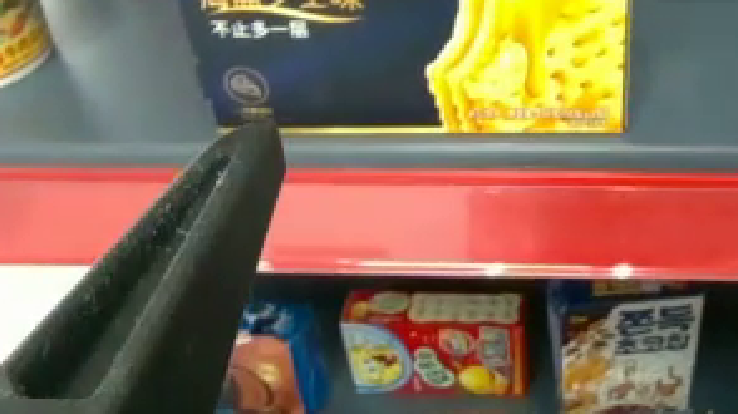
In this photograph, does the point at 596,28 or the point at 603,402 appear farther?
the point at 603,402

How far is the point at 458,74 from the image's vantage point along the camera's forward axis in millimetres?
327

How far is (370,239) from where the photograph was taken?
1.146ft

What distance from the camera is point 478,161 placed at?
0.332m

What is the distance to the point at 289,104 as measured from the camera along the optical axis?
0.356 metres

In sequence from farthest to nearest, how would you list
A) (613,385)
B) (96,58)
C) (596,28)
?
(613,385), (96,58), (596,28)

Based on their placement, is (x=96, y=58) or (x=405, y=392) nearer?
(x=96, y=58)

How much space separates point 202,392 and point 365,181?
0.778ft

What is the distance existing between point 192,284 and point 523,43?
0.236 m

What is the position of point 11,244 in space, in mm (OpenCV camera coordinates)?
(-152, 16, 392)

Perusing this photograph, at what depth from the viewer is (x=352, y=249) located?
354 mm

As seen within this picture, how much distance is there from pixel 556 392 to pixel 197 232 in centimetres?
66.1

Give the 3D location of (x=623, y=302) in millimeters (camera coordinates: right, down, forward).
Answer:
(195, 74, 602)

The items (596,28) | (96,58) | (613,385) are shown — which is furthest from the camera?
(613,385)

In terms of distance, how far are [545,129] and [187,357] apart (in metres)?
0.258

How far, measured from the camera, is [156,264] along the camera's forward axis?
10.5 centimetres

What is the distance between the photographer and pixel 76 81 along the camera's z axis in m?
0.413

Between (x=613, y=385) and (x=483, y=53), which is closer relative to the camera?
(x=483, y=53)

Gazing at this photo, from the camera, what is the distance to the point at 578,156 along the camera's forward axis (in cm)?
32.1

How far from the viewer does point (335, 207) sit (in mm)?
346

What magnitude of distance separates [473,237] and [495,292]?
396 millimetres

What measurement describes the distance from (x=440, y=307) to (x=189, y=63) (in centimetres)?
37.3

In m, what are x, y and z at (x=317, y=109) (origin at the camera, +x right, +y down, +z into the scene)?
(-0.020, -0.041, 0.355)
